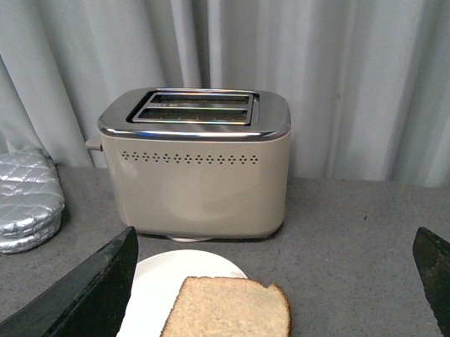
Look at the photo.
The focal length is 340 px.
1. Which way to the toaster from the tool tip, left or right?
left
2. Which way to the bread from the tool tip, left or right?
left
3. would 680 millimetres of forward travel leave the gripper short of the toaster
no
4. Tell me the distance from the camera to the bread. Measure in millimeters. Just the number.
364
